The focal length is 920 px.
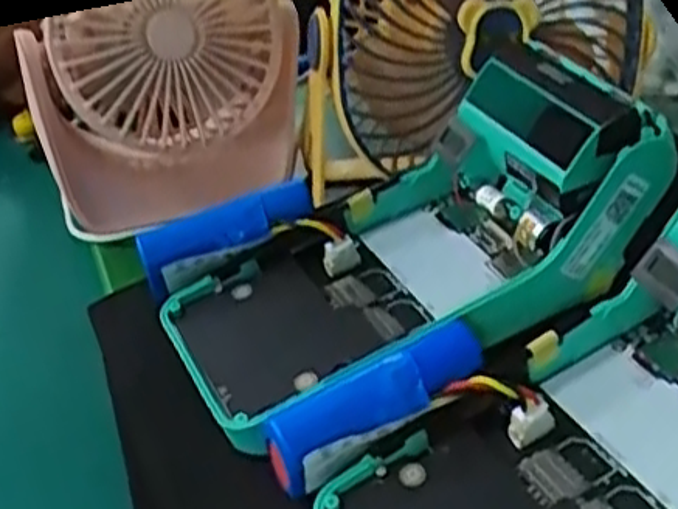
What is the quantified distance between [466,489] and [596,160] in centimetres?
11.3

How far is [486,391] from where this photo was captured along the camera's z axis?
27.3cm

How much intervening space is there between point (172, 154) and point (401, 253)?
0.169 meters

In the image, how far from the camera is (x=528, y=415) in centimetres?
26.7

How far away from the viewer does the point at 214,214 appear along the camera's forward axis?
0.339 m

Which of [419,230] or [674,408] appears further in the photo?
[419,230]

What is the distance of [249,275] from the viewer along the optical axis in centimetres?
33.8

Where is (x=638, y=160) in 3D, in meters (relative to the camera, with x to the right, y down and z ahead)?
(0.095, -0.030, 0.297)

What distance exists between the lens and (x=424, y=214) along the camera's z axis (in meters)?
0.354

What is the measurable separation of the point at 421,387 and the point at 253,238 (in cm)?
9.8

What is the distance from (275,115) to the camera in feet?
1.570

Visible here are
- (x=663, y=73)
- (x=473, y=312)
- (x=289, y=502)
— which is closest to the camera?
(x=289, y=502)

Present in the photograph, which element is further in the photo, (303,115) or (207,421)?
(303,115)

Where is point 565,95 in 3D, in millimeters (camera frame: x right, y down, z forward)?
(74, -52, 307)

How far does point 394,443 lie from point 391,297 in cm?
7.0

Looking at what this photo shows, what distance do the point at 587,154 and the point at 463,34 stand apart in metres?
0.157

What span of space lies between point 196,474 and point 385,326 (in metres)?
0.079

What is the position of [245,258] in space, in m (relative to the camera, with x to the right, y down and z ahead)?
(-0.034, 0.001, 0.337)

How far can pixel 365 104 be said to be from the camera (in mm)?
470

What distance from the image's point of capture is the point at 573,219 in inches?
11.97

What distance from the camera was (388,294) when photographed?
0.328 metres

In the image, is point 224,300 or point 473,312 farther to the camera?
point 224,300

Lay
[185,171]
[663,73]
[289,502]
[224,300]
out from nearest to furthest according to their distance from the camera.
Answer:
[289,502], [224,300], [185,171], [663,73]
